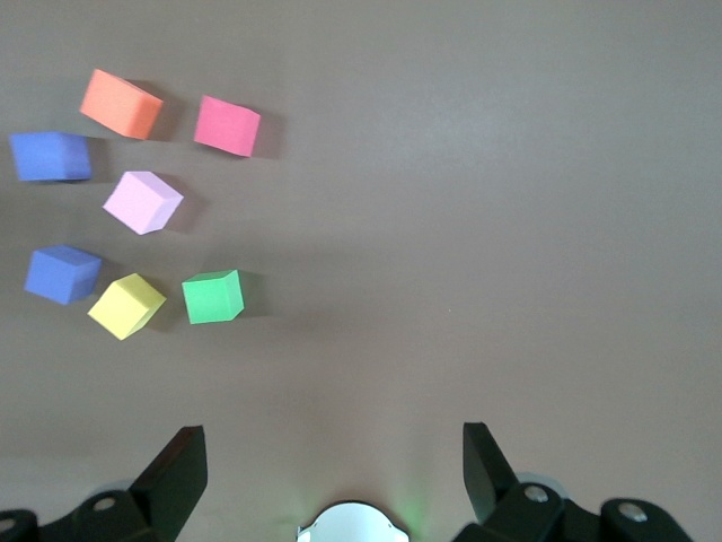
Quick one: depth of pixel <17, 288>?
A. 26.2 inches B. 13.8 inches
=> A
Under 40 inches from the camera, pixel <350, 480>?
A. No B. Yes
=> B
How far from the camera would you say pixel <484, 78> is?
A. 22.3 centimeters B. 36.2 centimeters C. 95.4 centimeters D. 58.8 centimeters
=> D
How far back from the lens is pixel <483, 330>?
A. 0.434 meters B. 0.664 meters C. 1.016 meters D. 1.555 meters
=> B
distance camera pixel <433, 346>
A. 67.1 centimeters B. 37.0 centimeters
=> A
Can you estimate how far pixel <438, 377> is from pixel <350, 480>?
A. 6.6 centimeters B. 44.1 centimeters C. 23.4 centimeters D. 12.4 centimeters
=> C
